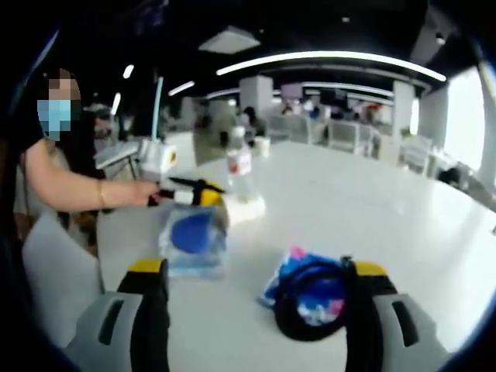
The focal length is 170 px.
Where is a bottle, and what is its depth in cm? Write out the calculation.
Pixel: (242, 184)
Edges: (228, 165), (251, 162)
Size in the image = sqrt((251 - 228)**2 + (165 - 162)**2) = 23 px
Physical size ~ 5.8 cm
Depth = focal length * physical size / size in the image = 170 * 5.8 / 23 = 42.9 cm
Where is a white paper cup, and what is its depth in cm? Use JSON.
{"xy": [262, 142], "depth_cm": 73.1}
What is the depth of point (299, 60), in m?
3.667
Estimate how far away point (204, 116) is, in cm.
510.9
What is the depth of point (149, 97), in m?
0.467
